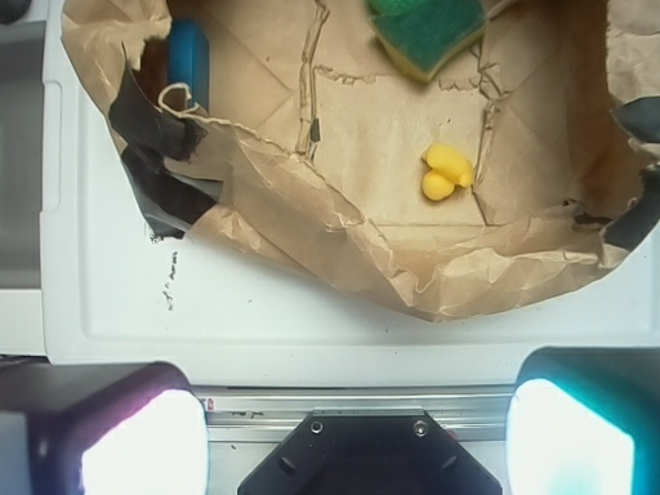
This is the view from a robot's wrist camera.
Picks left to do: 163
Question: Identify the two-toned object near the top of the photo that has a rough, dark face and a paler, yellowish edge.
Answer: It looks like a scrubbing sponge.

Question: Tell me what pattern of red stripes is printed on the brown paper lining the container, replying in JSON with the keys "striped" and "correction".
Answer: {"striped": false, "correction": "The brown paper has no red stripes; it is plain, creased and torn in places."}

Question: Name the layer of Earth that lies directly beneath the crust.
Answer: The mantle lies directly beneath Earth's crust.

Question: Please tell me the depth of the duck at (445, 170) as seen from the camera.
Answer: The distance from the camera to the duck at (445, 170) is 23.4 cm.

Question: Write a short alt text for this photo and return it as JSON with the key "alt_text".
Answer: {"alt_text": "View from above of a few small colourful items inside a torn, paper-lined container on a white surface, with gripper parts at the bottom edge."}

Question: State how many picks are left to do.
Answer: There are 163 picks left to do.

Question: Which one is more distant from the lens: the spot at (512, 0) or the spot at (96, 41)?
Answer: Ranking the spot at (512, 0) and the spot at (96, 41) by depth, the farther comes out as the spot at (512, 0).

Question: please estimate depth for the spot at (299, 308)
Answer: The spot at (299, 308) lies at roughly 26.0 cm from the camera.

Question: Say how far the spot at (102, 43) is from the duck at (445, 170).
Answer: Between the spot at (102, 43) and the duck at (445, 170), the distance is 17.3 cm.

